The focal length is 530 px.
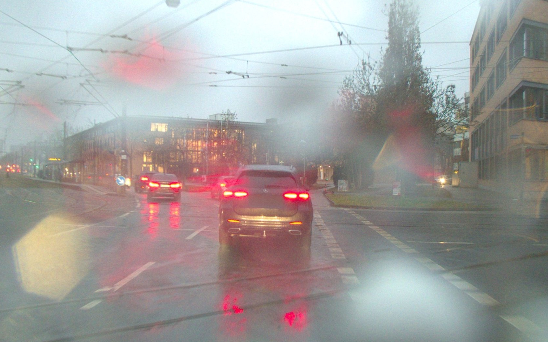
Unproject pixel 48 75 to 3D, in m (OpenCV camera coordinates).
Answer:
(-10.21, -4.12, 23.75)

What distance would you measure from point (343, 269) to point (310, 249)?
1135 mm

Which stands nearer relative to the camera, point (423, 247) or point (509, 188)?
point (423, 247)

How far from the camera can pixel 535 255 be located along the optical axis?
9909 millimetres

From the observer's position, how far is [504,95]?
38.8m

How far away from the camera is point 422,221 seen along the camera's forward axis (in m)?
16.7

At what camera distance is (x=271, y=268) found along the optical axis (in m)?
9.42

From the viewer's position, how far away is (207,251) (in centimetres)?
940

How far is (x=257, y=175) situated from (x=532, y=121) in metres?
27.0

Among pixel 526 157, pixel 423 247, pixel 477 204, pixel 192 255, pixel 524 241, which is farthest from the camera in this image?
pixel 526 157

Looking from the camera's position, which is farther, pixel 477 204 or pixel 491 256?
pixel 477 204

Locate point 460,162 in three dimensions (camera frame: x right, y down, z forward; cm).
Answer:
(2220, -101, 6252)

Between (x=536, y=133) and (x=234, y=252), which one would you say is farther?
(x=536, y=133)

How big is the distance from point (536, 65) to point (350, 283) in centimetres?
2772

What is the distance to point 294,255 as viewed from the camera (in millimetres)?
9509

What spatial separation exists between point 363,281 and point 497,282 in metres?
1.84

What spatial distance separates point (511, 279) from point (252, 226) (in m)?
4.30

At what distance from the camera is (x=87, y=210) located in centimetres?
3396

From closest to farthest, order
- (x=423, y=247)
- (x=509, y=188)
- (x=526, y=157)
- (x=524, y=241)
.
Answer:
(x=423, y=247) → (x=524, y=241) → (x=526, y=157) → (x=509, y=188)

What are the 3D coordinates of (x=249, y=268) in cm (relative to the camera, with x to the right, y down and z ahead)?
(-44, 167, 946)

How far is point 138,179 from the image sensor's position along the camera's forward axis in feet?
115

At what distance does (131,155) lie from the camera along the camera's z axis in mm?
34842

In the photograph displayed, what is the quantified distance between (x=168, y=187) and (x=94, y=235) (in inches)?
341
